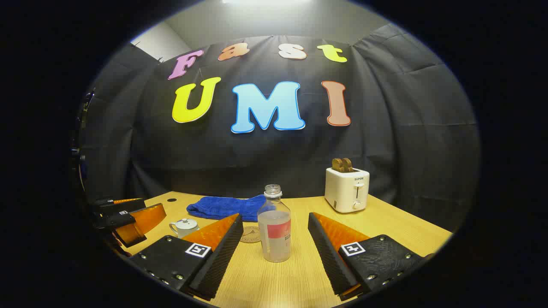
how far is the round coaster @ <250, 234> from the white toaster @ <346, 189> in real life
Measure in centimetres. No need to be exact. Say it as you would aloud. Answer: thirty-four centimetres
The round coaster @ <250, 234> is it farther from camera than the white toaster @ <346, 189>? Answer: no
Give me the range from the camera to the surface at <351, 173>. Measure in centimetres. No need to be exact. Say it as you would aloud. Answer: forty centimetres
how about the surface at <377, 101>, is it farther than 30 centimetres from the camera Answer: yes
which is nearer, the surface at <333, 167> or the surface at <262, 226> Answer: the surface at <262, 226>
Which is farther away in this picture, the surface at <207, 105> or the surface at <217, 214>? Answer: the surface at <207, 105>
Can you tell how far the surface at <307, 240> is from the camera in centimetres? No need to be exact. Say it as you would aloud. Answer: twenty-nine centimetres
